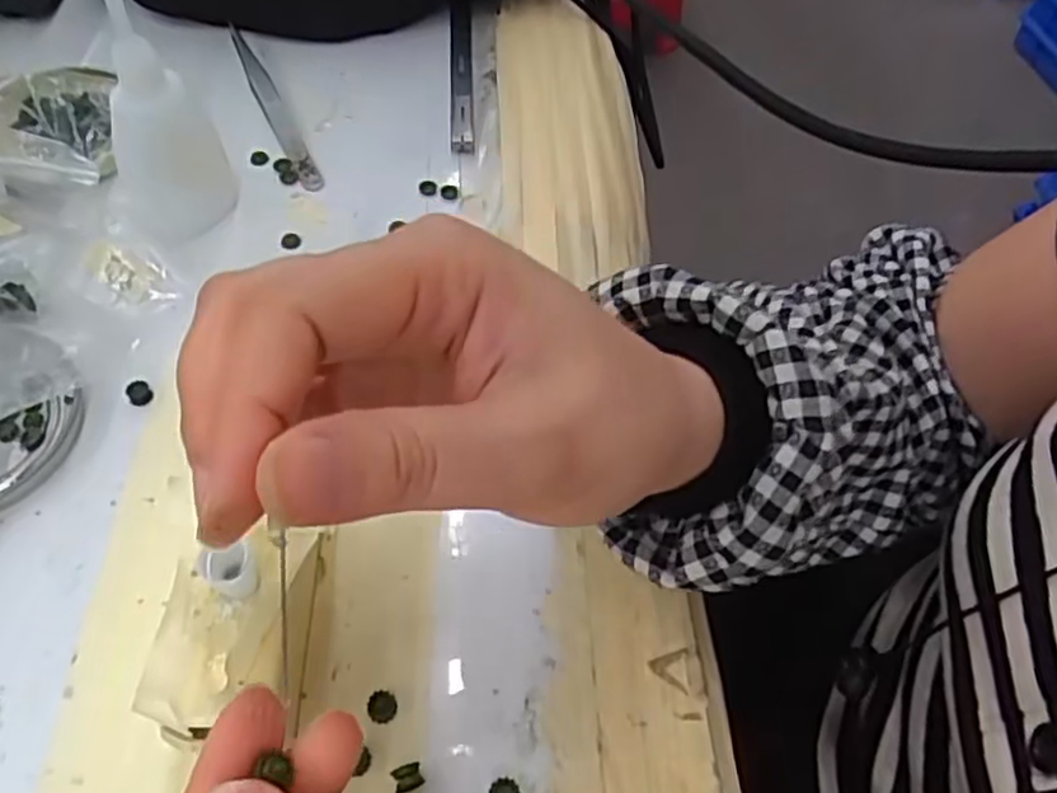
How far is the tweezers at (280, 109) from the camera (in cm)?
39.5
